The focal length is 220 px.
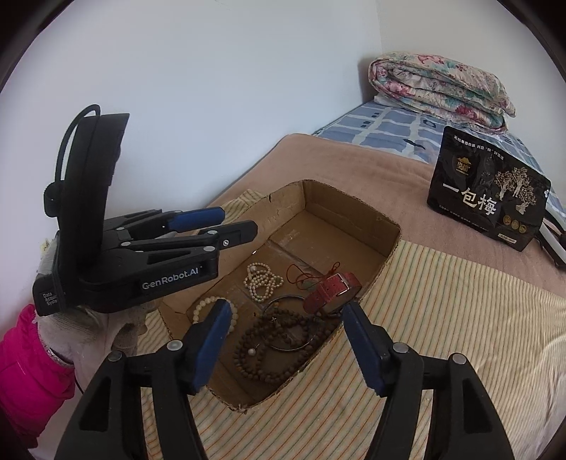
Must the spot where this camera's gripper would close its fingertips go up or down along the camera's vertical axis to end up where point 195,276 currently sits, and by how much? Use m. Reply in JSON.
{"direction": "up", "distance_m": 0.019}

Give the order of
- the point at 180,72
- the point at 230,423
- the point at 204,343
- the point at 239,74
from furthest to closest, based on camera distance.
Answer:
the point at 239,74
the point at 180,72
the point at 230,423
the point at 204,343

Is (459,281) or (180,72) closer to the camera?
(459,281)

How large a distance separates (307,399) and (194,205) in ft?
1.290

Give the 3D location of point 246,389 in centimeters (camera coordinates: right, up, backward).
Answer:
(-4.1, -15.2, -19.2)

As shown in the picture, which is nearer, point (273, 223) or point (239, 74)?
point (273, 223)

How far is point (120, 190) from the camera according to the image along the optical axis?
10.77 inches

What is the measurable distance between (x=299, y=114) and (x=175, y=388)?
0.677 metres

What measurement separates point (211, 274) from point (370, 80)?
1096mm

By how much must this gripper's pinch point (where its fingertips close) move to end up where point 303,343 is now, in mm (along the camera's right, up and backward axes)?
(19, -69, -89)

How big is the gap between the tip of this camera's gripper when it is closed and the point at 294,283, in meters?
0.140

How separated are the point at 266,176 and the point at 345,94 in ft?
2.066

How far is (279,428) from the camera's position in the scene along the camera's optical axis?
16.5 centimetres

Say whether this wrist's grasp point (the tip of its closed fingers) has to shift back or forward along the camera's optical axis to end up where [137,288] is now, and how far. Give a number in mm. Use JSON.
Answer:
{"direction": "back", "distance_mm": 37}

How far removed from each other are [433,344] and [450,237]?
0.182 metres

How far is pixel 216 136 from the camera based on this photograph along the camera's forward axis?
38.8 cm

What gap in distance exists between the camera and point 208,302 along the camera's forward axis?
262mm

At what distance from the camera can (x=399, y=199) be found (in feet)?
1.148

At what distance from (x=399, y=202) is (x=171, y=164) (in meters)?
0.418

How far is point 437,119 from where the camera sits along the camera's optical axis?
671 mm

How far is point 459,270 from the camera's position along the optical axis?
0.770 feet

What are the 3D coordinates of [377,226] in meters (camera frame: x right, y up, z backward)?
(0.117, 0.024, -0.257)

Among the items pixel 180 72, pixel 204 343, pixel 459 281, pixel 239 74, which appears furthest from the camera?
pixel 239 74

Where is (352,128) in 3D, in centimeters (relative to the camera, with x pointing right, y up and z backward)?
(23.1, 40.1, -63.9)

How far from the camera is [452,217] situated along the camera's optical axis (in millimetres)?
299

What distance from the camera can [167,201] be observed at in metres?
0.360
